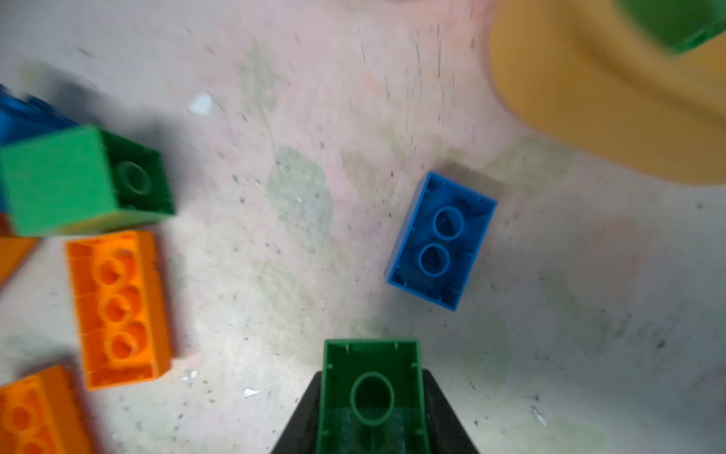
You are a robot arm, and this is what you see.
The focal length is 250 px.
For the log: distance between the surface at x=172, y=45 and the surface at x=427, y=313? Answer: 0.180 meters.
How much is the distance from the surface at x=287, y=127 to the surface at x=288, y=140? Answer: 0.006 meters.
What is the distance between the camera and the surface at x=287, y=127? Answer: 0.129 meters.
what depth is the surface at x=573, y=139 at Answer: 0.130 meters.
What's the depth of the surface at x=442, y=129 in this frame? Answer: 0.131 meters.
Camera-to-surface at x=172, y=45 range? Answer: 0.127 meters.
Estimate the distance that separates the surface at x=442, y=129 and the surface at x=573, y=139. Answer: 0.067 meters.
